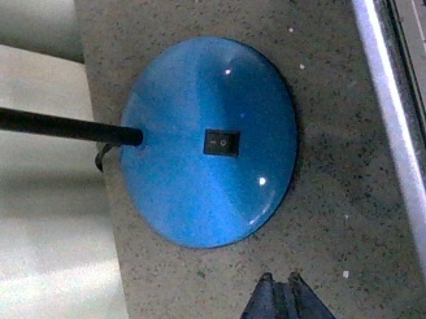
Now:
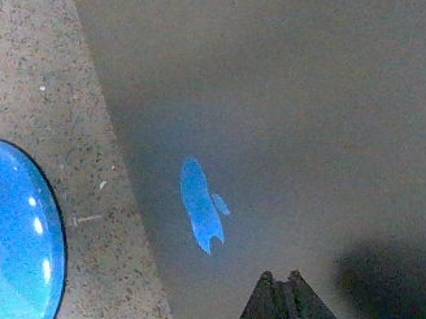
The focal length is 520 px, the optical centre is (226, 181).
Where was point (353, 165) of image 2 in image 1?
out of view
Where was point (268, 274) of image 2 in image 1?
on the gripper
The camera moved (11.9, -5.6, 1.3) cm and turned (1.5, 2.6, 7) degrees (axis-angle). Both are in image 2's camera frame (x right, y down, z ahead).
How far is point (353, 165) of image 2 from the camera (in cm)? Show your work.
In image 1: out of view, so can't triangulate
Estimated depth ≈ 9.0 cm
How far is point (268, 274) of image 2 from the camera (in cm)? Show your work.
In image 1: it moves with the camera, so can't triangulate
Estimated depth ≈ 9.0 cm
